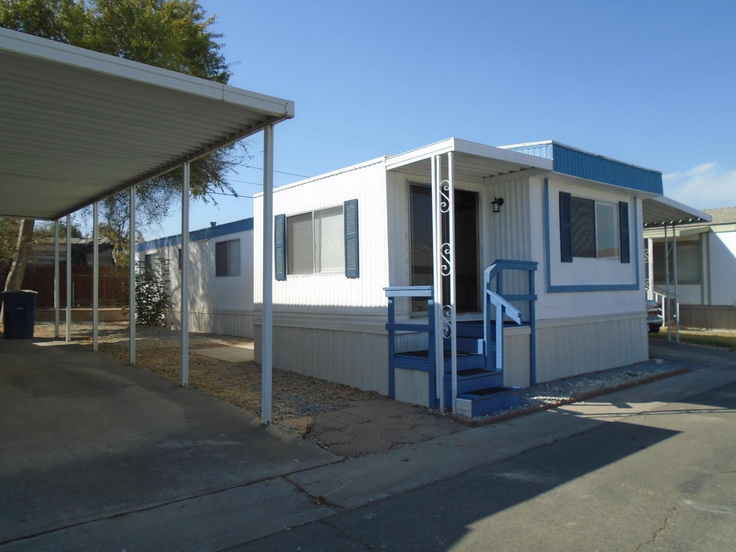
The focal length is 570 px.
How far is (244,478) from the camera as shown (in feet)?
16.4

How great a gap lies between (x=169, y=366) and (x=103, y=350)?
2.61 metres

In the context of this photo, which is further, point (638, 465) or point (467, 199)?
point (467, 199)

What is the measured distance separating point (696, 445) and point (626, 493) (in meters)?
1.91

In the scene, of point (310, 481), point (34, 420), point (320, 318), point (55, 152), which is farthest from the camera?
point (320, 318)

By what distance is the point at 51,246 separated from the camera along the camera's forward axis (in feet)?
82.1

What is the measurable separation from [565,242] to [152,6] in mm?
11360

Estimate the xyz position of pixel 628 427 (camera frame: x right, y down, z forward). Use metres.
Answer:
(3.12, 1.81, 6.82)

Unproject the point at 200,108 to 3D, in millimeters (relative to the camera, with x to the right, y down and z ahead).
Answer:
(-1784, -1781, 6074)

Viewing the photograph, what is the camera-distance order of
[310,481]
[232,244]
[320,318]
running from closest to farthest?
[310,481]
[320,318]
[232,244]

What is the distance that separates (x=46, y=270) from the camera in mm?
23438

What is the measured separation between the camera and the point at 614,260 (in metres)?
11.0

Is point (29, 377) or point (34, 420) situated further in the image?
point (29, 377)

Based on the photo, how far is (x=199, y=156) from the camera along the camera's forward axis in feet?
25.5

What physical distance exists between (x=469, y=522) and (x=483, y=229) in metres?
6.39

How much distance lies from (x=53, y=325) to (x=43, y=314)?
7.94 feet

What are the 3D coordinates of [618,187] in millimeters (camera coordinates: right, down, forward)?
(4722, -1674, 10758)

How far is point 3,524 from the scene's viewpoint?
3.97 metres

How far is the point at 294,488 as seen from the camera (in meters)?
4.82

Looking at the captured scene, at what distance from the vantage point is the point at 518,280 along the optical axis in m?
9.25

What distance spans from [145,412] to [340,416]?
92.0 inches

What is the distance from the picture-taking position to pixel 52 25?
1275 centimetres

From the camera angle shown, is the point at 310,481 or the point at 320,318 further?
the point at 320,318
